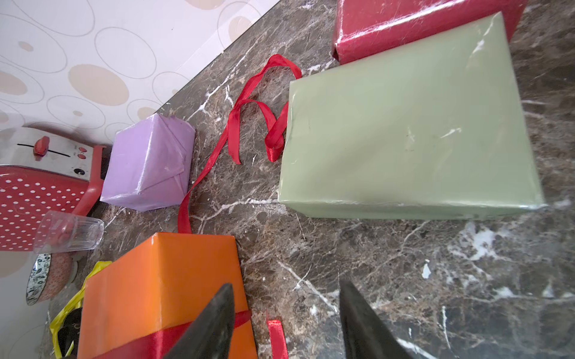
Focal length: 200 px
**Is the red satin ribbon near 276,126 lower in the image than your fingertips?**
No

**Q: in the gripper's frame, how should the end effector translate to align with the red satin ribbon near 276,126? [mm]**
Left 16 mm, then up 21 mm

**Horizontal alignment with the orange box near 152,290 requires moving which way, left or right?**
Left

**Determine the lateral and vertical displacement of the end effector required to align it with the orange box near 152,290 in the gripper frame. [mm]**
Left 114 mm, then down 69 mm

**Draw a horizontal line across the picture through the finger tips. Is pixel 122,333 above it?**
No

